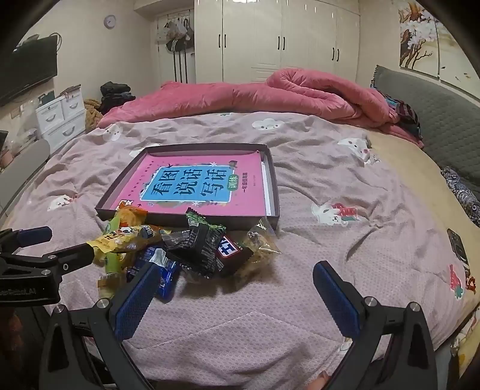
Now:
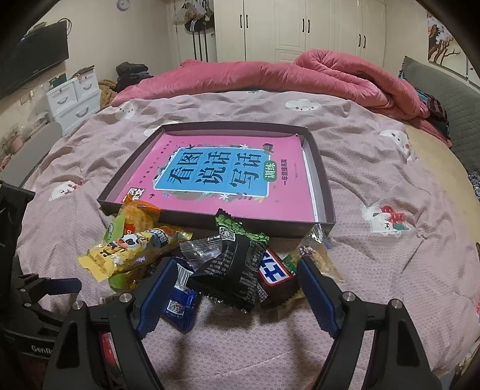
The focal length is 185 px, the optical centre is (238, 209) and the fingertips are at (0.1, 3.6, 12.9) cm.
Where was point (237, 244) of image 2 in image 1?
[199, 228]
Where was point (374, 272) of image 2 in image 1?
[321, 254]
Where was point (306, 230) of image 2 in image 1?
[256, 222]
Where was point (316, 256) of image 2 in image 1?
[261, 238]
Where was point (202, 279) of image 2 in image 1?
[176, 252]
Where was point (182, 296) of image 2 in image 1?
[163, 272]
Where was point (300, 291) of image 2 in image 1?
[250, 263]
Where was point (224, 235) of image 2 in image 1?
[191, 223]
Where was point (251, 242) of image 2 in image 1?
[210, 228]
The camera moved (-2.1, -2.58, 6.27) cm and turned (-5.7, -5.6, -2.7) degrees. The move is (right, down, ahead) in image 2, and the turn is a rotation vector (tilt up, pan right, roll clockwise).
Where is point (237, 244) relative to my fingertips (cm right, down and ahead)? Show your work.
In image 1: (199, 228)
Lens distortion: small
Corrected for the turn = (199, 228) rotated by (5.7, 5.6, 2.7) degrees = (217, 208)
Shift in y = 208 - 244 = -36 px
Pixels from centre = 208 - 209 = -1 px
Depth = (focal length · move down - pixels from centre · move ahead) / shift = (185 · (-2.58) - (-1) · 6.27) / (-36) = (-477.3 - (-6.27)) / (-36) = -471.03 / (-36) = 13.1 cm
Right of the camera = (x - centre x) · depth / focal length = (237 - 238) · 13.1 / 185 = -0.1 cm
Down from the camera = (y - centre y) · depth / focal length = (244 - 209) · 13.1 / 185 = 2.5 cm
Offset = (right, down, depth) - fingertips = (-0.1, 2.5, 13.1) - (0.1, 3.6, 12.9) = (-0.2, -1.1, 0.2) cm
Between the fingers? maybe
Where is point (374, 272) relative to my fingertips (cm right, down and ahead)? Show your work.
In image 1: (321, 254)
Lens distortion: too large to triangulate
Estimated depth ≈ 14.9 cm
Right of the camera ≈ 14.7 cm
Down from the camera ≈ 6.8 cm
Offset = (right, down, depth) - fingertips = (14.7, 6.8, 14.9) - (0.1, 3.6, 12.9) = (14.6, 3.2, 2.0) cm
Between the fingers? no
